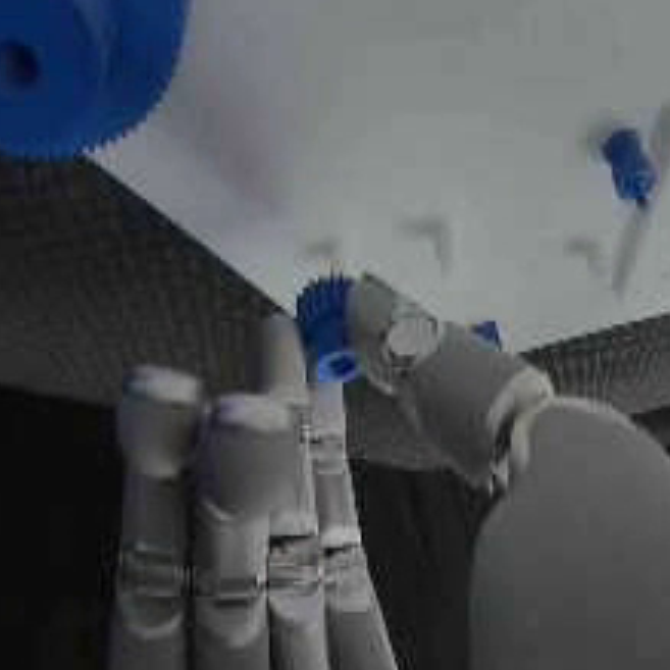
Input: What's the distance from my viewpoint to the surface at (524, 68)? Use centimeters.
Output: 9.9
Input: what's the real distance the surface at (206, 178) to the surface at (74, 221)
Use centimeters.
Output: 5.0
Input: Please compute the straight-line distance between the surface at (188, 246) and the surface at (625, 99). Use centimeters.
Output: 15.2
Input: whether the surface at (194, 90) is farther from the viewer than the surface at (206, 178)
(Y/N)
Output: N.
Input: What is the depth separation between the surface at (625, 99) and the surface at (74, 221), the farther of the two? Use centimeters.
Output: 2.7
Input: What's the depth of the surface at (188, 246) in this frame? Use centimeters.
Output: 15.4
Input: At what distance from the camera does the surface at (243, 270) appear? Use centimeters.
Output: 16.5
